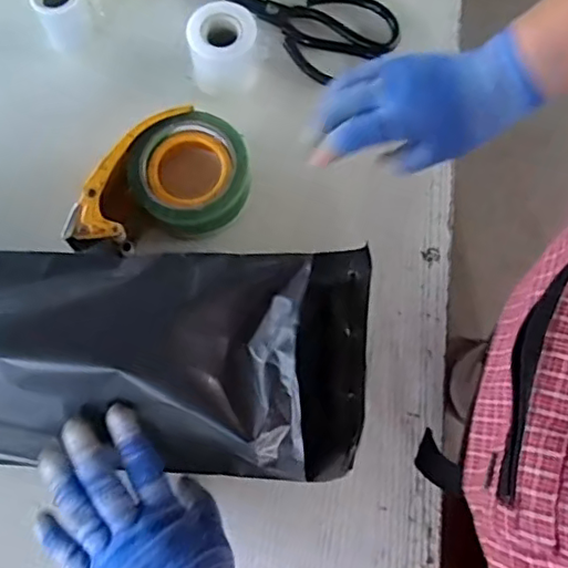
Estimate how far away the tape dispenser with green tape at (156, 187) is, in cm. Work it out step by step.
Endpoints: (83, 183), (250, 182)
Actual span ≈ 14.8 cm
Span in pixels = √((250 - 83)² + (183 - 182)²) = 167 px
Focal length ≈ 630 px
Depth = focal length × actual span / span in pixels = 630 × 14.8 / 167 = 55.8 cm
